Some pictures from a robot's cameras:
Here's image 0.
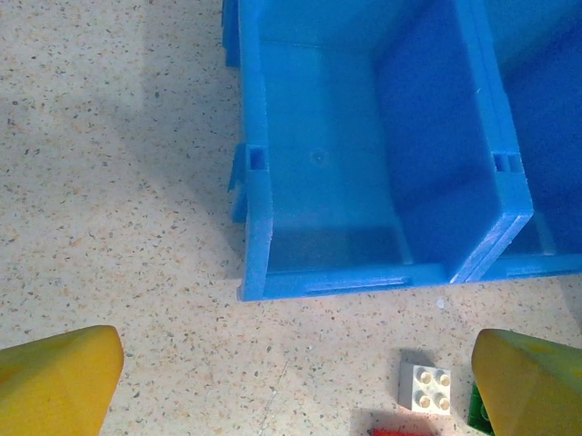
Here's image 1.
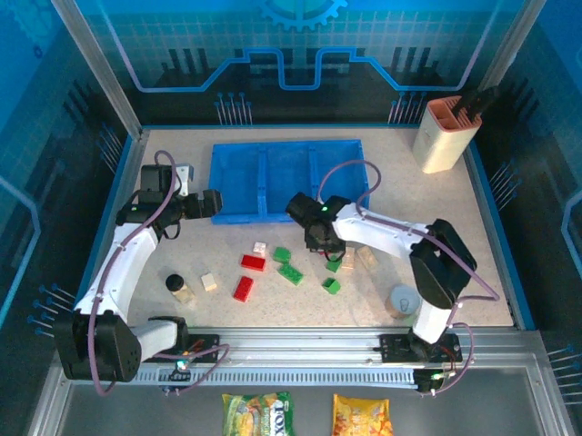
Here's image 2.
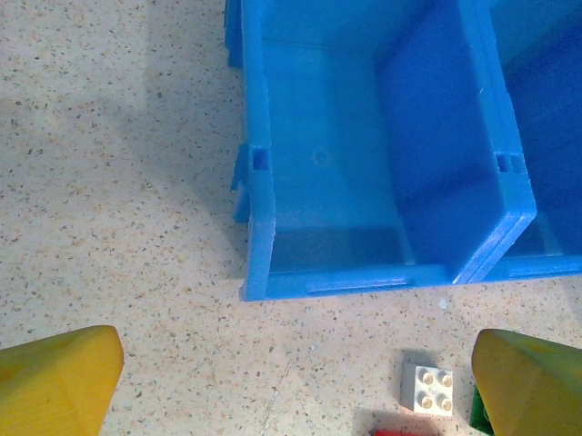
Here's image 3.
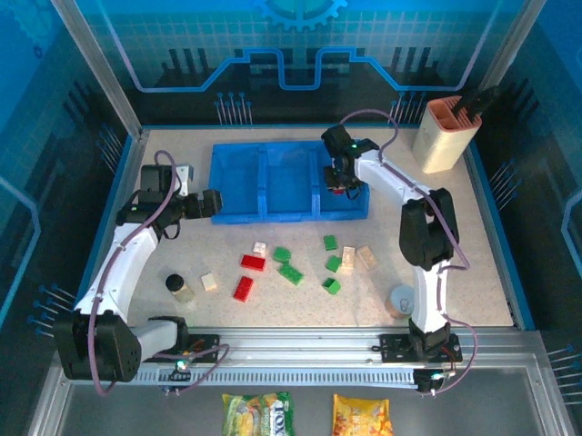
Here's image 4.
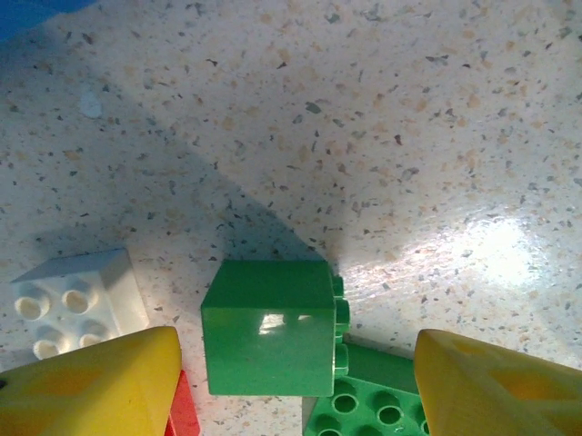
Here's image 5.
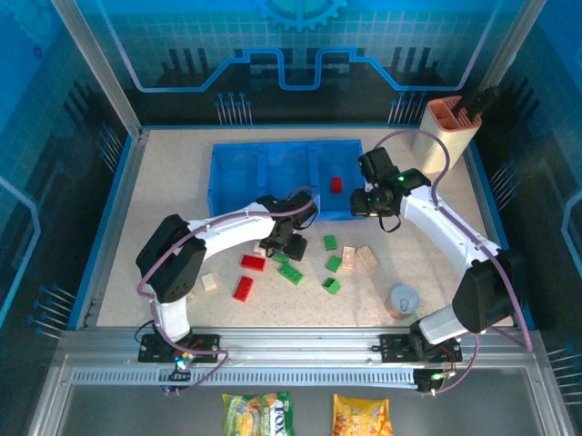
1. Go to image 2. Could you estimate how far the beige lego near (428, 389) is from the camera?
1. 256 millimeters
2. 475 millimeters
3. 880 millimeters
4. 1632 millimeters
1.
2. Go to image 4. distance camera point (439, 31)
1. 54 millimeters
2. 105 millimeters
2.
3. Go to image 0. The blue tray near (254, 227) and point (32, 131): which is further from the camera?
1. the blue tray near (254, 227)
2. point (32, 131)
2.
